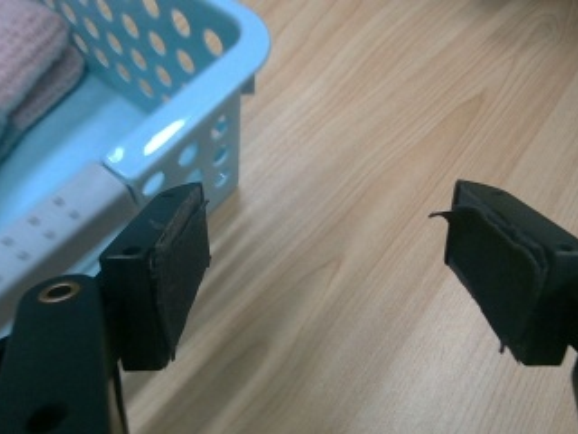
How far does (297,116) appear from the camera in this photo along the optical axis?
0.21 metres

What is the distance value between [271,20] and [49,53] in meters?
0.13

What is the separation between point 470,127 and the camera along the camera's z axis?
0.22 metres

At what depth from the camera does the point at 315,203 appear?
186 mm

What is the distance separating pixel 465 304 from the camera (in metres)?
0.17

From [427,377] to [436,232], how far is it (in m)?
0.07

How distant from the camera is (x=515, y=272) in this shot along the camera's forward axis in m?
0.07

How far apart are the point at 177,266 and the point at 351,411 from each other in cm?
9.8

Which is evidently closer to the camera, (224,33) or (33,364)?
(33,364)

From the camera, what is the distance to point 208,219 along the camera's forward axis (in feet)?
0.58

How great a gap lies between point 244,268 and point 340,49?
157 millimetres

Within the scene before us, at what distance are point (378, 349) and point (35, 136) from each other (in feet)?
0.59

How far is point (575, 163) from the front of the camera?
21.4 cm

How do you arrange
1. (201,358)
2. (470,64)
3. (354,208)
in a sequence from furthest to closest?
(470,64)
(354,208)
(201,358)

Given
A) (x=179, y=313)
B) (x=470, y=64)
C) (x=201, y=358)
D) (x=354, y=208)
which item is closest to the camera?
(x=179, y=313)

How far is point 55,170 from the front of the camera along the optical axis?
0.18 metres

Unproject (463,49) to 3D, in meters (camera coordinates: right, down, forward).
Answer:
(0.117, -0.112, 0.256)

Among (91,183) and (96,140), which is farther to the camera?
(96,140)

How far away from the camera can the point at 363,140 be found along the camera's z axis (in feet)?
0.68

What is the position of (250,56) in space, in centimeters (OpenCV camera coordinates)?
(-1.1, -4.5, 11.0)

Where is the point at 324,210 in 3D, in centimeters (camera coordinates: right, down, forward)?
(1.7, -0.3, 18.4)

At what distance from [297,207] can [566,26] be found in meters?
0.26

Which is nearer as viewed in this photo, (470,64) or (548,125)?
(548,125)
